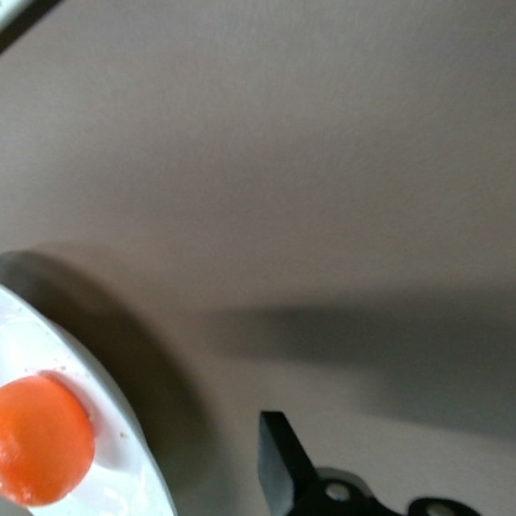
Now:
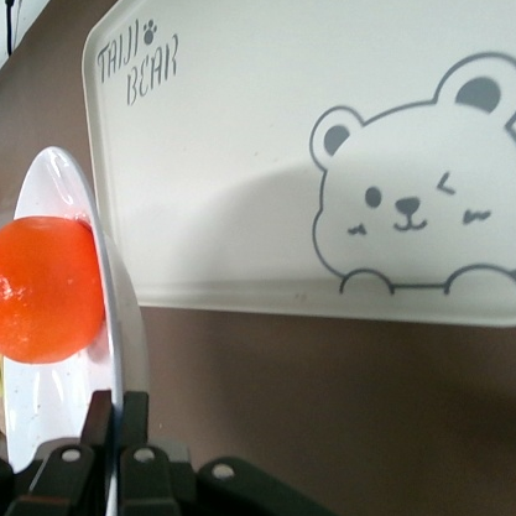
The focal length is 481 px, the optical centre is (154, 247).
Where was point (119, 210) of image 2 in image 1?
out of view
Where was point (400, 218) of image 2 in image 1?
out of view
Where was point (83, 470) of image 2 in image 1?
on the gripper
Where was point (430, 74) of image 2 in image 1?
out of view
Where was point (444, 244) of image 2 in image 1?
out of view
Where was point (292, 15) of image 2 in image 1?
out of view
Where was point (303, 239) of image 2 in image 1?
out of view
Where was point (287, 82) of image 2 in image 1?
out of view
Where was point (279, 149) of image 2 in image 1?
out of view
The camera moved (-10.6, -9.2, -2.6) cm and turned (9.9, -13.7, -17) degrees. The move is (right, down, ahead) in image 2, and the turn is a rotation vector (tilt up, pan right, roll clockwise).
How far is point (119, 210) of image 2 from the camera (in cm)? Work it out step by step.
Match in image 1: out of view, so can't triangulate
Depth by eye ≈ 45.7 cm
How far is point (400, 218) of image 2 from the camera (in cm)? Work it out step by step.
Match in image 1: out of view, so can't triangulate
Depth by eye ≈ 22.9 cm
